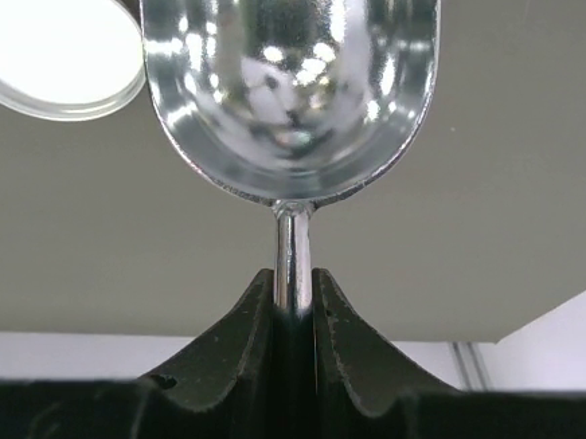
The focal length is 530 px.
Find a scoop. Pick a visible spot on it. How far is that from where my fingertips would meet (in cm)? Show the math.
Where the fingertips would meet: pixel (295, 277), depth: about 14.9 cm
Scoop: pixel (289, 40), depth: about 9.6 cm
Ahead = object depth - fingertip depth = 9.6 - 14.9 = -5.3 cm
Right of the fingertips: about 0.0 cm
Down from the fingertips: about -5.0 cm
Distance = sqrt(ahead^2 + right^2 + down^2) = sqrt((-5.3)^2 + 0.0^2 + (-5.0)^2) = 7.3 cm
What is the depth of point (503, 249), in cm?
51.4
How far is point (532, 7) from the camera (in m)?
0.281
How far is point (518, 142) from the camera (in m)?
0.377
